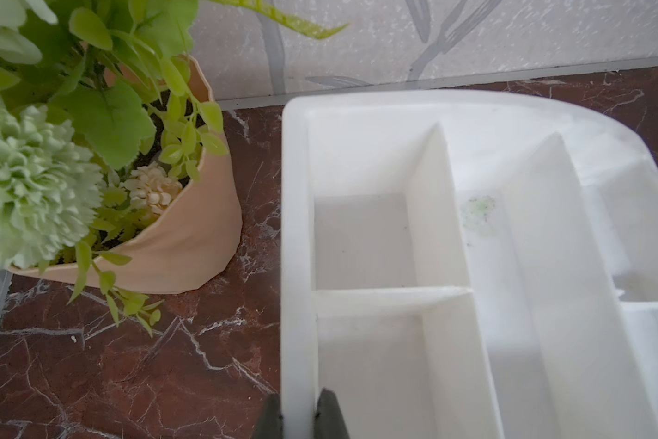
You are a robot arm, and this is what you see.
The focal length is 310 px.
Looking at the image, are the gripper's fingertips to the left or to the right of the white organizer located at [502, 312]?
left
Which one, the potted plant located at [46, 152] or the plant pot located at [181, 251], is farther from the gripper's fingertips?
the plant pot
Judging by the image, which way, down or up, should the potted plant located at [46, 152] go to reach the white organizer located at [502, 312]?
down
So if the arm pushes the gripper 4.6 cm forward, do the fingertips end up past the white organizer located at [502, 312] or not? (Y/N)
N
